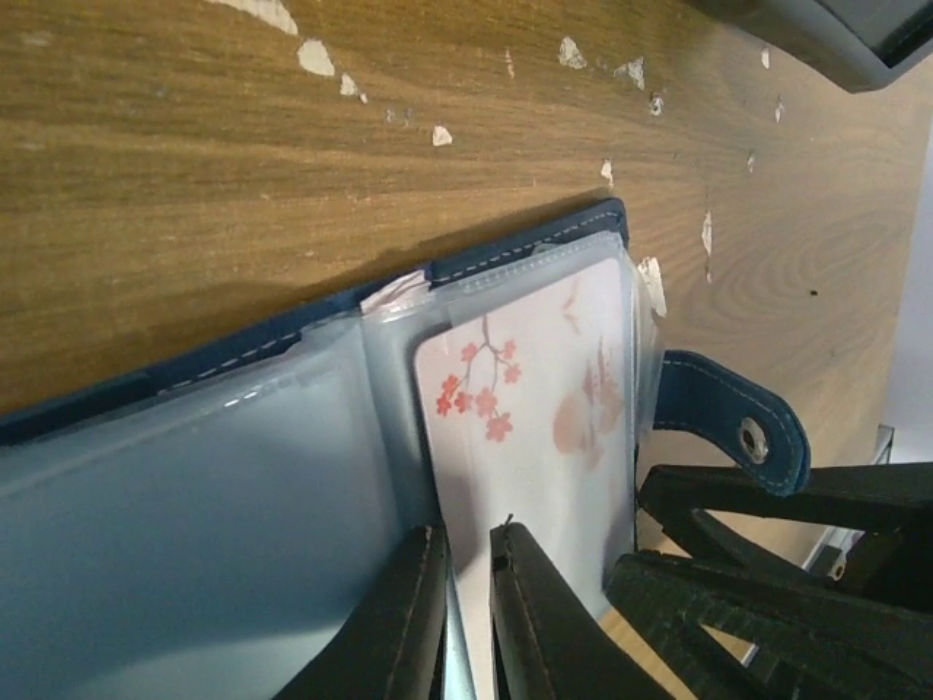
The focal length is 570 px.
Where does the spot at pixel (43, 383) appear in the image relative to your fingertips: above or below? Above.
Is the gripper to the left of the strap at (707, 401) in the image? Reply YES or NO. YES.
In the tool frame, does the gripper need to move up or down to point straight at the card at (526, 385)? up
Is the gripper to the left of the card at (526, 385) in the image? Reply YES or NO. YES.
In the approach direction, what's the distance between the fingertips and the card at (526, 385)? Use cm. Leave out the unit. 2.3
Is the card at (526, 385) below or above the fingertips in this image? Above.
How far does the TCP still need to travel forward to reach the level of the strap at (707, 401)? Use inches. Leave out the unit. 1.7
